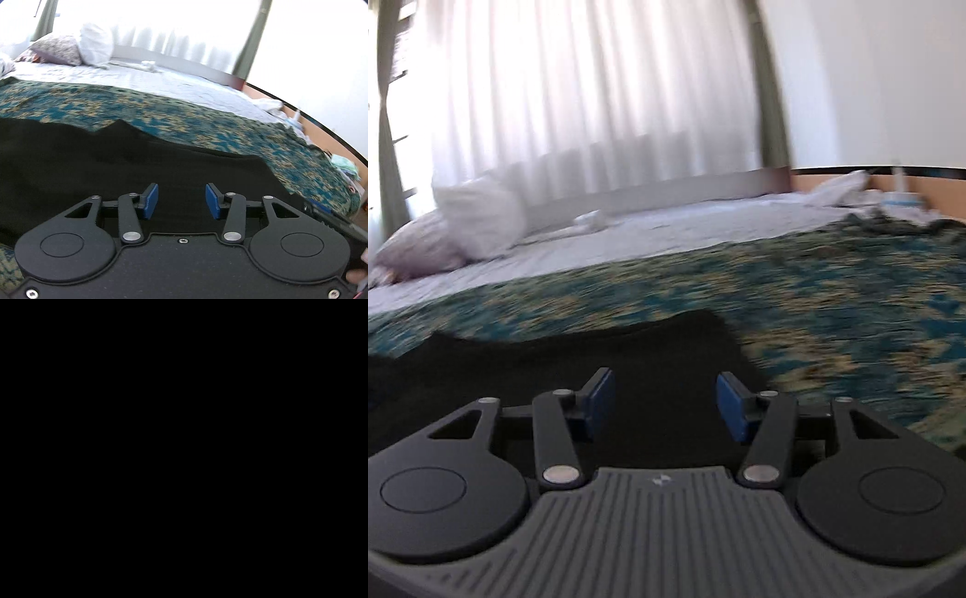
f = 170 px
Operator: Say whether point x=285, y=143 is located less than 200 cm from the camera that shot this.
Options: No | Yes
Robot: Yes
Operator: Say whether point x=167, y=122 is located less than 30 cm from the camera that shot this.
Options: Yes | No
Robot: No
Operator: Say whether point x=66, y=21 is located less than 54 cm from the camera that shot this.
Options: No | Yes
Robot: No
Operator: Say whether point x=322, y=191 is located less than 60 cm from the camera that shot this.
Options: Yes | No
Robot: Yes
